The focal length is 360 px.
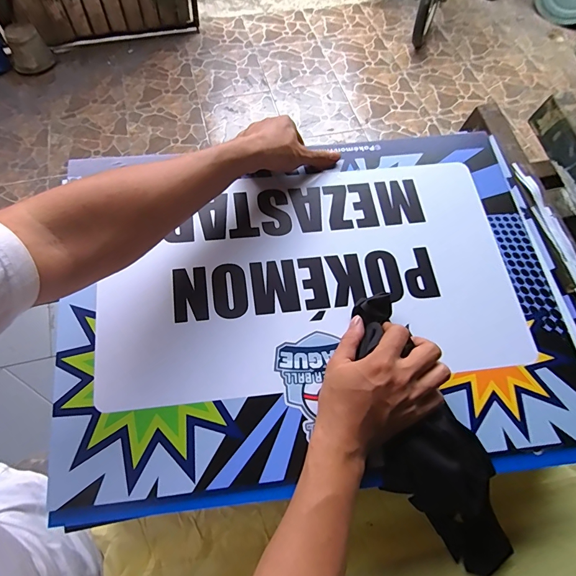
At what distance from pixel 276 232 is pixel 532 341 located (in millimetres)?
327

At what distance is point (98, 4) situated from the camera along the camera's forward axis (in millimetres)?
2004

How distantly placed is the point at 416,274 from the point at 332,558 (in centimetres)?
31.8

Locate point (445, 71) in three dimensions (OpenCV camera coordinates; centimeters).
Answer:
(87.7, -122.5, 219.4)

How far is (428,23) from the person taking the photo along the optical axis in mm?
2279

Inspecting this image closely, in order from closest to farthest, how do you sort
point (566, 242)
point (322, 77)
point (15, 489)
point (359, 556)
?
point (359, 556), point (15, 489), point (566, 242), point (322, 77)

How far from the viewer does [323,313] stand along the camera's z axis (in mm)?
431

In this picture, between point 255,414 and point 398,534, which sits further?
point 398,534

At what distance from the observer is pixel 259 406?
1.254 ft

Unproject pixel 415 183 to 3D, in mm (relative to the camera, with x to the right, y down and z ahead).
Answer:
(170, -140, 515)

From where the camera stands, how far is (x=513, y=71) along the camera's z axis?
223.3cm

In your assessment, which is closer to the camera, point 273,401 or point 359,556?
point 273,401

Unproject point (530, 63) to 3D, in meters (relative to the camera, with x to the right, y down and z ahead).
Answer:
(1.369, -1.280, 2.263)

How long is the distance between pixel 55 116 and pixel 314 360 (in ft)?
6.956

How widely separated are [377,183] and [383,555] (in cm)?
46.6

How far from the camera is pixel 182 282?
419mm

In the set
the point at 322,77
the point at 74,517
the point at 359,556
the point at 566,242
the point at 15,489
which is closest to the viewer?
the point at 74,517

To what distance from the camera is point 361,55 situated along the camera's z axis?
2.238 m

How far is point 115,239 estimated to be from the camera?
0.996 ft

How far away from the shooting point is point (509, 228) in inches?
19.69

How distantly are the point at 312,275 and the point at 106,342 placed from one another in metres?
0.252

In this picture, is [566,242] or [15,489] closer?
[15,489]

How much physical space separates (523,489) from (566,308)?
23.4 centimetres
